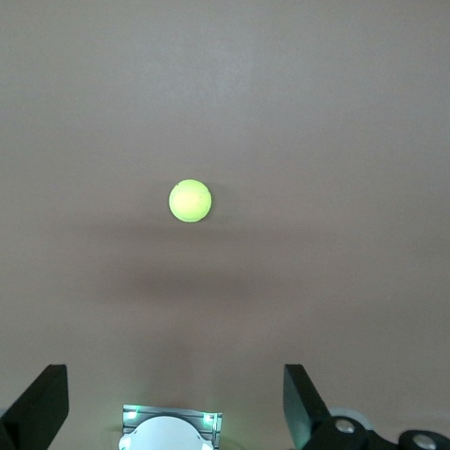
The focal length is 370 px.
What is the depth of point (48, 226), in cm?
61.5
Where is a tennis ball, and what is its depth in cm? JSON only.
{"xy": [189, 196], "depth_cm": 55.3}
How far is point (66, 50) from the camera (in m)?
0.541
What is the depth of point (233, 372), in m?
0.681
